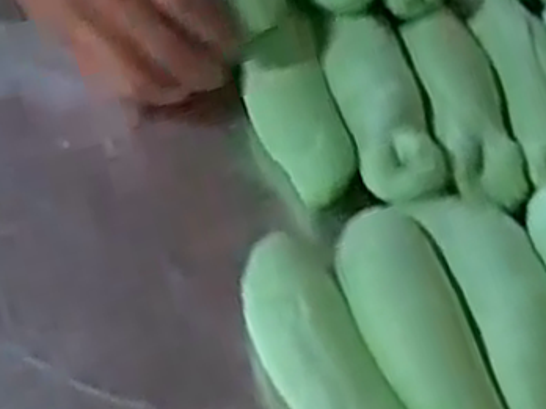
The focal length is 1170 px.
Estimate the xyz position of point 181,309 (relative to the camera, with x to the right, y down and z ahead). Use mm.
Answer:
(-44, 51, 566)

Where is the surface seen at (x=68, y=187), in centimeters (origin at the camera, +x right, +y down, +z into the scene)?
(-10.7, -0.9, 62.6)

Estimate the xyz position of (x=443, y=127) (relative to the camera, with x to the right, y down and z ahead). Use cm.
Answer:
(8.7, -4.0, 59.5)

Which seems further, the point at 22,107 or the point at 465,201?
the point at 22,107

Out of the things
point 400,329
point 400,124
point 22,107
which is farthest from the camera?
point 22,107

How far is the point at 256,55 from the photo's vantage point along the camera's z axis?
2.111ft

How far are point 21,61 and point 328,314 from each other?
26.3 centimetres

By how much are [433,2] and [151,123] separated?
168mm

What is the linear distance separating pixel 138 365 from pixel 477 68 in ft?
0.781

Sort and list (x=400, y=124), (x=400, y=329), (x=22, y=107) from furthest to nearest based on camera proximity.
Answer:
1. (x=22, y=107)
2. (x=400, y=124)
3. (x=400, y=329)

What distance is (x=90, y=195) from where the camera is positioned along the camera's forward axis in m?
0.619

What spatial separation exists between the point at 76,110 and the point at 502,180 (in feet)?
0.787

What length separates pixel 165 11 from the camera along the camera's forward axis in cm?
61.0

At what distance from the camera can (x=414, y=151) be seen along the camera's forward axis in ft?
1.883

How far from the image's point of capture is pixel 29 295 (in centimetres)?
58.5

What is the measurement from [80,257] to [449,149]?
0.633ft

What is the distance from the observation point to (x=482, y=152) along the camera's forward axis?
22.87 inches

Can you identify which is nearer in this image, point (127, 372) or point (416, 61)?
point (127, 372)

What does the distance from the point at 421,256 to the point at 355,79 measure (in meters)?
0.118

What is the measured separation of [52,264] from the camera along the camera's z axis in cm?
59.5

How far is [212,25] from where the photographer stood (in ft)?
2.020

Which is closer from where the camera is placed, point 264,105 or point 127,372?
point 127,372

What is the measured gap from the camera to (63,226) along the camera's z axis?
0.609 m
